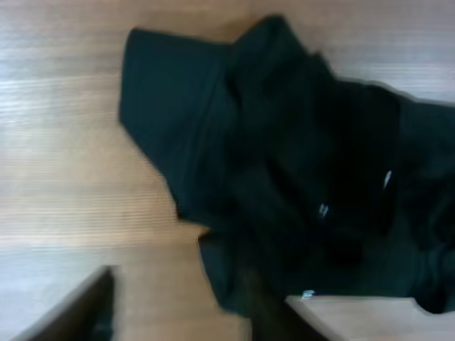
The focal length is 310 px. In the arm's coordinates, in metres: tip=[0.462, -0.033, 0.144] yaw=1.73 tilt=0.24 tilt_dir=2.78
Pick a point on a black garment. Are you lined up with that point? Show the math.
Black garment: at (325, 170)
Where the gripper would land: (158, 168)
Gap right in the picture: about 0.121 m
Gap up in the picture: about 0.004 m
Picture right, in the arm's axes = (cos(yaw), sin(yaw)) = (cos(1.73), sin(1.73)) = (-0.159, 0.987)
Picture up, in the arm's axes = (-sin(yaw), cos(yaw)) = (-0.987, -0.159)
Move = gap right * picture right + gap up * picture up = 0.121 * (-0.159, 0.987) + 0.004 * (-0.987, -0.159) = (-0.023, 0.119) m
Goal = tip + move = (0.462, -0.033) + (-0.023, 0.119) = (0.439, 0.086) m
Distance to move = sqrt((-0.023)^2 + 0.119^2) = 0.121 m
Lined up (within 0.02 m)? 0.121 >= 0.02, so no
